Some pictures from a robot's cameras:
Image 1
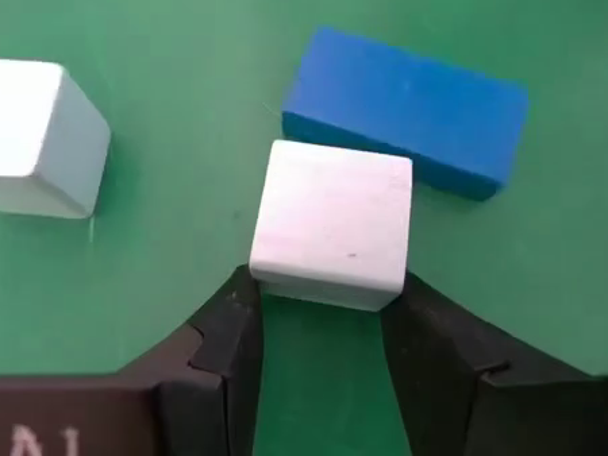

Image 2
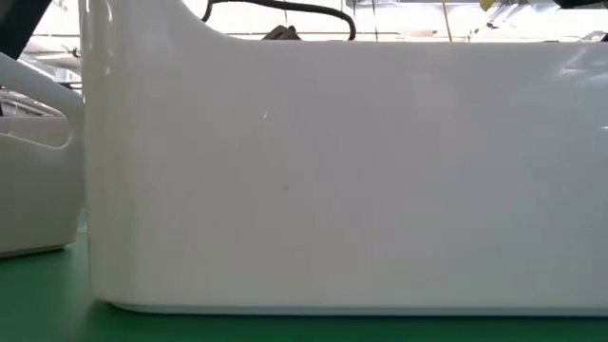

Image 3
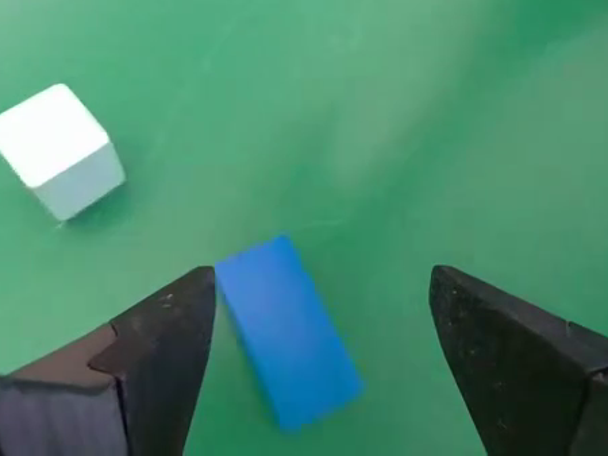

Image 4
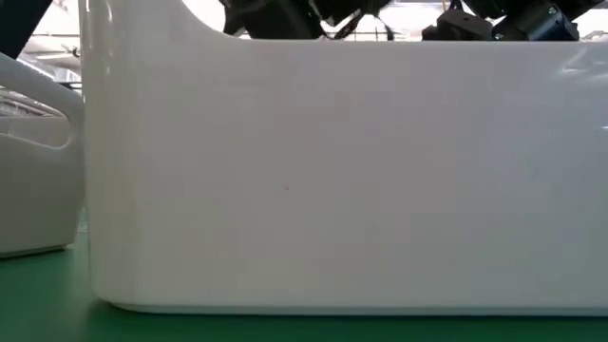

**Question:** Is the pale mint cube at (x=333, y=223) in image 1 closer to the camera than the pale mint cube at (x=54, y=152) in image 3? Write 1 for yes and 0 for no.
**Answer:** 1

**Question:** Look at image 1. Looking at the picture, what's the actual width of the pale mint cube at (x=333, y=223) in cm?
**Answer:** 3.1 cm

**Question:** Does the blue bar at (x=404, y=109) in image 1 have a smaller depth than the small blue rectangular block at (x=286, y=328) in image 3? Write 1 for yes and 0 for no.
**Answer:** 1

